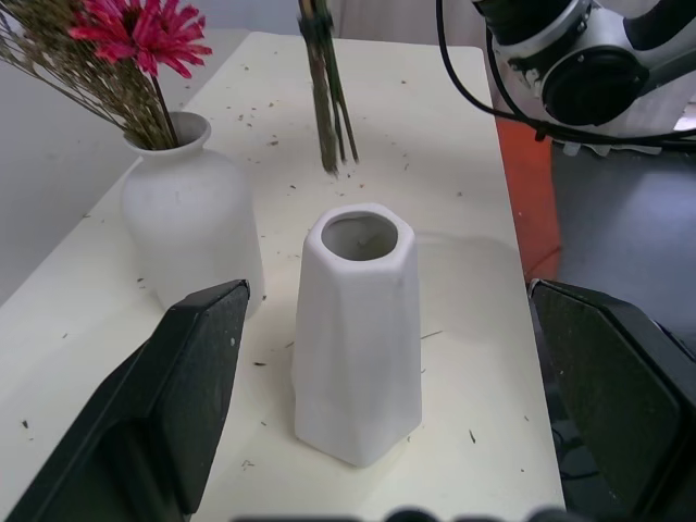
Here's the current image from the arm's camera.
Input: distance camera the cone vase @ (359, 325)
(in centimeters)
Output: 16.4 cm
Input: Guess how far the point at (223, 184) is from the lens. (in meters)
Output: 0.240 m
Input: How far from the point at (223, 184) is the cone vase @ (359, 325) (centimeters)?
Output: 12.6 cm
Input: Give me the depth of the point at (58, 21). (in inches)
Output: 6.7 in
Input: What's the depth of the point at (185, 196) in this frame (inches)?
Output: 8.9 in
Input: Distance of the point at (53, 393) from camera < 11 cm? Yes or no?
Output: no
